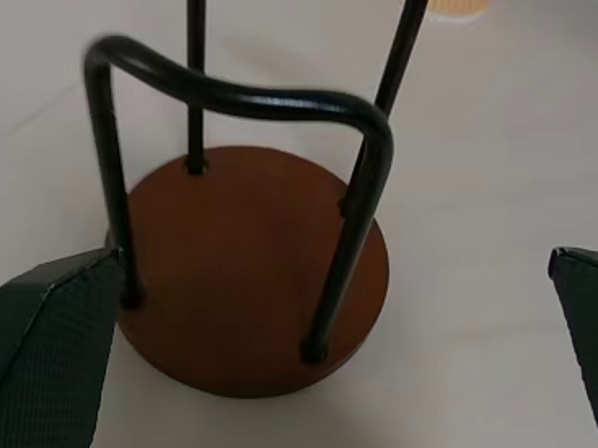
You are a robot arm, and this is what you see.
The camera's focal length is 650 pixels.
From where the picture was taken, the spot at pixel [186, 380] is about 21.2 cm away.
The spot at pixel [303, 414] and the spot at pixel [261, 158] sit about 10.6 cm from each other.
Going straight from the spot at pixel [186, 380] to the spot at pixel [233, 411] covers 1.9 cm.
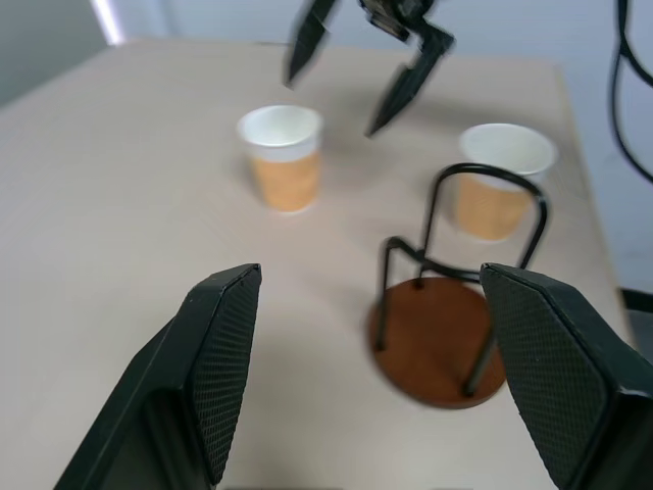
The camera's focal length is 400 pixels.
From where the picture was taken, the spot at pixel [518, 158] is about 33.9 cm away.
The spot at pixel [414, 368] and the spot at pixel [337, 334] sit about 6.2 cm from each other.
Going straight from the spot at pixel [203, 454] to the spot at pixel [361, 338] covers 24.2 cm.
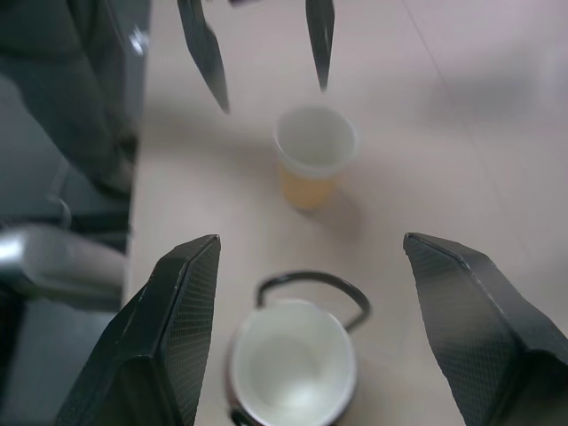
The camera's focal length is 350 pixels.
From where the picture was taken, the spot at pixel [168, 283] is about 7.1 cm away.
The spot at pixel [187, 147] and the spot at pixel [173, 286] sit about 33.9 cm from each other.
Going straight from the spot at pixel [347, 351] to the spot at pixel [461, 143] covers 32.1 cm.
